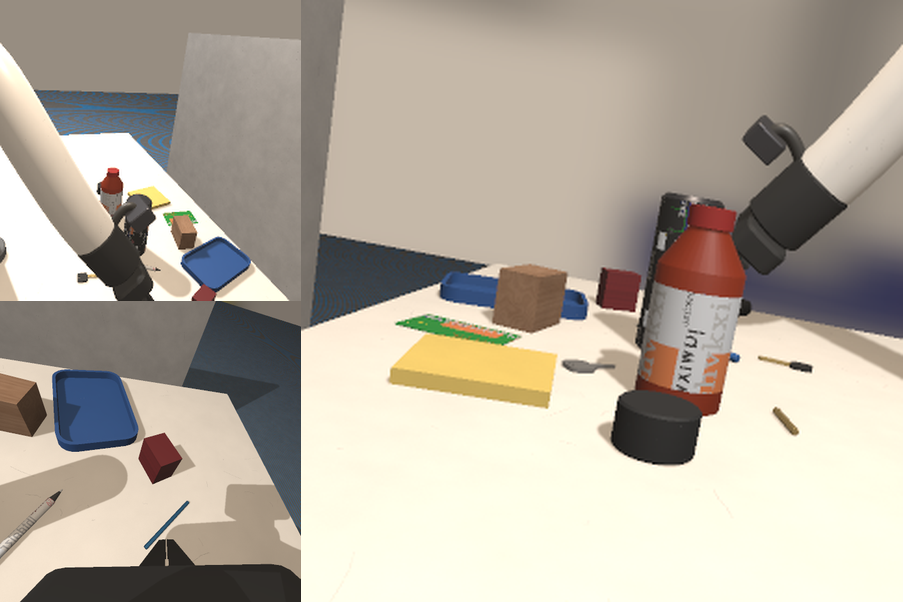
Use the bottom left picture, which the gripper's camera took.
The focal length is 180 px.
Prompt: Quick one: depth of the pen at x=3, y=547?
Response: 14.5 centimeters

Prompt: Is the tray at x=91, y=411 or the block at x=158, y=458 the nearer one?
Response: the block

Prompt: What is the depth value of pixel x=220, y=532?
Response: 19.3 centimeters

Prompt: Is pixel x=276, y=420 more than 73 centimeters from where the picture was taken?
Response: yes

Prompt: How far off is pixel x=9, y=440 from whoever took this picture?
Response: 20.7 centimeters

Prompt: Depth check: which is nearer the camera, pixel x=231, y=559 or pixel x=222, y=434?
Response: pixel x=231, y=559

Prompt: Give the depth of pixel x=125, y=423 relative to the camera.
Response: 25.4 centimeters

